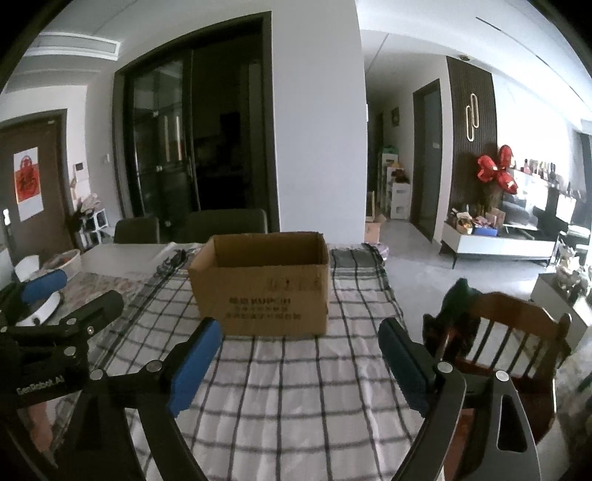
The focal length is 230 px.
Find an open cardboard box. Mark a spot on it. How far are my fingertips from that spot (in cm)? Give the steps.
Where the fingertips would meet: at (301, 317), depth ~ 12.9 cm
Open cardboard box: at (263, 292), depth ~ 35.1 cm
Ahead = object depth - fingertip depth = 35.1 - 12.9 = 22.2 cm
Right of the fingertips ~ -5.8 cm
Down from the fingertips ~ 2.3 cm
Total distance = sqrt(ahead**2 + right**2 + down**2) = sqrt(22.2**2 + (-5.8)**2 + 2.3**2) = 23.1 cm
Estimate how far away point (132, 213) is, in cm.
173.4
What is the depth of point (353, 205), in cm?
146.8
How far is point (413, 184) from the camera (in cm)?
305.4
